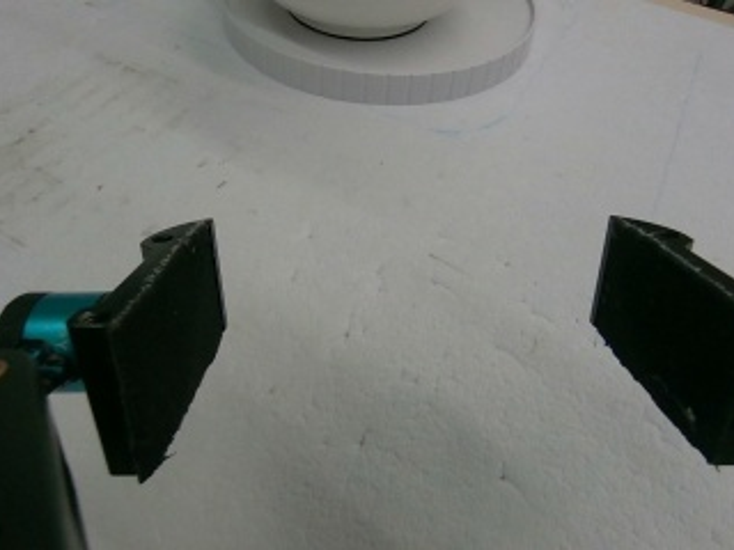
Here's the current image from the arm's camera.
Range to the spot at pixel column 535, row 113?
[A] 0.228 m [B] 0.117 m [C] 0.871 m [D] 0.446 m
A
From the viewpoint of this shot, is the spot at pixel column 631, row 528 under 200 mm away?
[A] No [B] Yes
B
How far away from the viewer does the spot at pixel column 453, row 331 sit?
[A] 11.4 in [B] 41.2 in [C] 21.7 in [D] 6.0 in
D
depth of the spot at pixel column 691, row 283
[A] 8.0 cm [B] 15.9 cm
A
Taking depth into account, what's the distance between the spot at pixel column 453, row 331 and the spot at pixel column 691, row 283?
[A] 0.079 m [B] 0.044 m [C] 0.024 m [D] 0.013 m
A
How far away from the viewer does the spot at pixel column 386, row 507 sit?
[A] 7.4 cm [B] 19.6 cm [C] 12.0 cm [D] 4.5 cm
C
